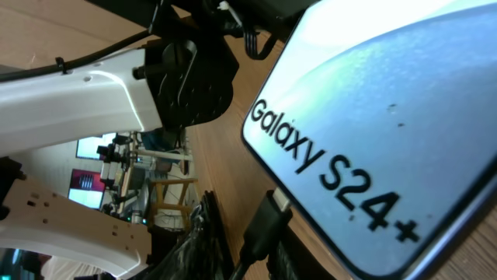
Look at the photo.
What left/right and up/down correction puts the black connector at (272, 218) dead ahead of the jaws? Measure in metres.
Right 0.009 m, up 0.013 m.
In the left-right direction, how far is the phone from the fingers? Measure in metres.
Right 0.027 m.
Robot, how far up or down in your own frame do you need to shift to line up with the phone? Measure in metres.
Up 0.051 m.
